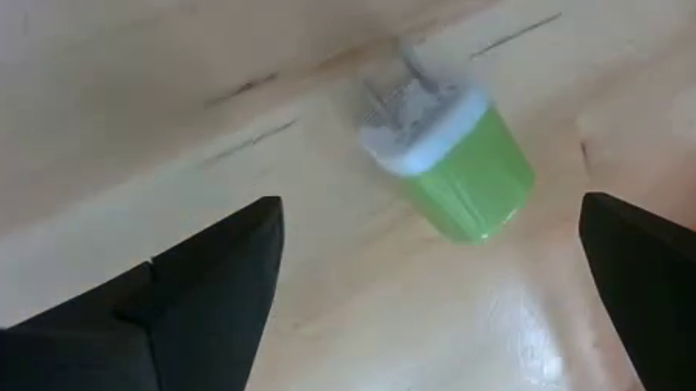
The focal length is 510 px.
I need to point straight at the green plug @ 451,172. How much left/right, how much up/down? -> Right by 2 mm / up by 4 mm.
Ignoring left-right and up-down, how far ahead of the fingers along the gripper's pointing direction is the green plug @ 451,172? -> 16 mm.
